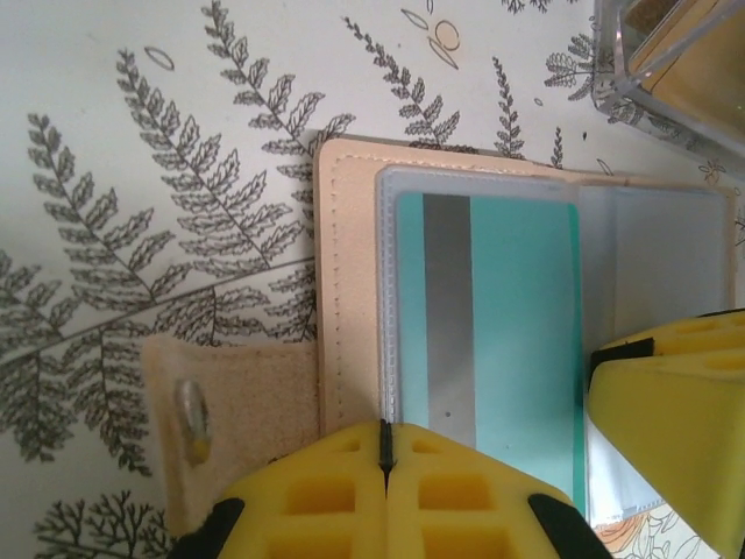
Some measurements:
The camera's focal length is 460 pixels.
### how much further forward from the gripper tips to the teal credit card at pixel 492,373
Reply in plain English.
The gripper's remaining advance to be level with the teal credit card at pixel 492,373 is 1.8 centimeters.

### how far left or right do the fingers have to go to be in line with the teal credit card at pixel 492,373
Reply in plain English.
Measured sideways from the fingers, the position of the teal credit card at pixel 492,373 is 2.6 centimeters to the right.

